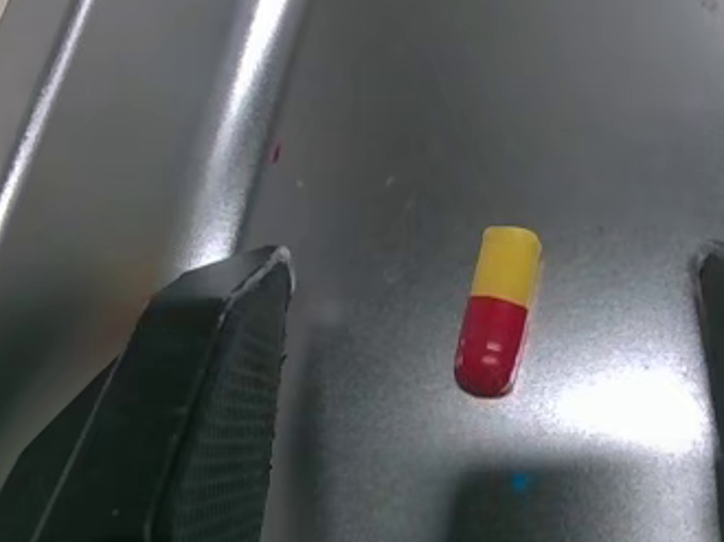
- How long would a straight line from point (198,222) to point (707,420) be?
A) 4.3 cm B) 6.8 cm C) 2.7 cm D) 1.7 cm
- B) 6.8 cm
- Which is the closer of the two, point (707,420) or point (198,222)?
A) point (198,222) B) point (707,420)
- B) point (707,420)
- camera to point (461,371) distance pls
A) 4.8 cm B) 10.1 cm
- B) 10.1 cm
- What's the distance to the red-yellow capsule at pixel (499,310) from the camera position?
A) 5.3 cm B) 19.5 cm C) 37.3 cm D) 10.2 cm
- D) 10.2 cm
